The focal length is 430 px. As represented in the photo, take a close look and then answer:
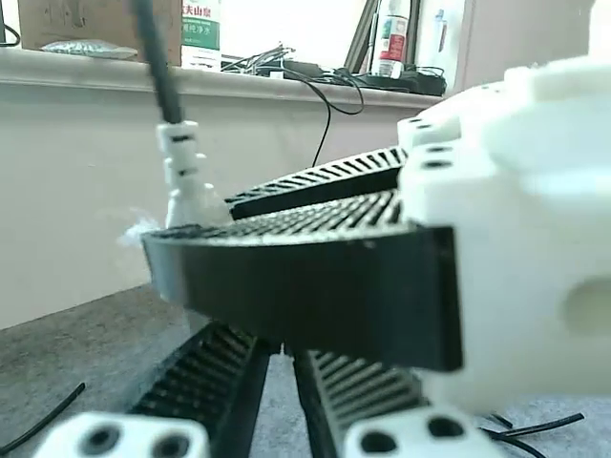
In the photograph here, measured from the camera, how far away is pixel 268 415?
0.332 meters

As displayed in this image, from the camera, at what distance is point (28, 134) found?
0.400m

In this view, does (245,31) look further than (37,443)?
Yes

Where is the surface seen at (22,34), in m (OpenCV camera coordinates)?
(-0.233, -0.161, 0.354)

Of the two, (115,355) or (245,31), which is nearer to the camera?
(115,355)

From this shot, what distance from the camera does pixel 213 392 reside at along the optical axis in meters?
0.085

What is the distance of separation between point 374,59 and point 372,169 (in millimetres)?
710

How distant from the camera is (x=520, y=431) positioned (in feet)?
1.089

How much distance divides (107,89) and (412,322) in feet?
1.461

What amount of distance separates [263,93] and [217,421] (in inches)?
21.00

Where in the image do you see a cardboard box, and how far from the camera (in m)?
[77, 19], 0.390 m

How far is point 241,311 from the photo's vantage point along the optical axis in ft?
0.258

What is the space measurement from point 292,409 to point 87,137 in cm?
33.0

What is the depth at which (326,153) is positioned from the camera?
0.720m

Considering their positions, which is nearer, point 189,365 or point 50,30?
point 189,365

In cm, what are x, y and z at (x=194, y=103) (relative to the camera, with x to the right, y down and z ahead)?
(-13.0, -14.9, 51.0)

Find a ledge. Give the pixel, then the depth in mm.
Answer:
(87, 75), 389 mm

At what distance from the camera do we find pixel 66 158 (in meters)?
0.431

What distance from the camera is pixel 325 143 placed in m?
0.711
